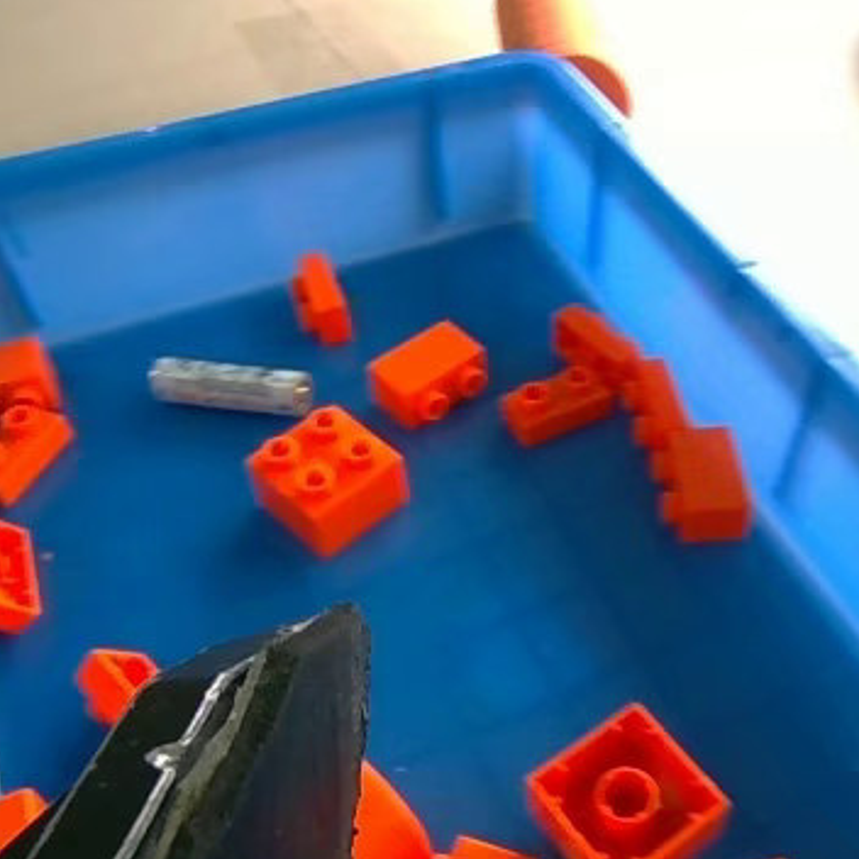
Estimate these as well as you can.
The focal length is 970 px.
From the camera's view, can you rule out the big orange cylinder located at (545, 13) being to the right of the battery located at (181, 379)? Answer in JSON.
=> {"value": "no"}
To set a cup at the far right of the pair in the image, next to which object should it go, the battery located at (181, 379) or the big orange cylinder located at (545, 13)? Answer in JSON.
=> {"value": "the big orange cylinder"}
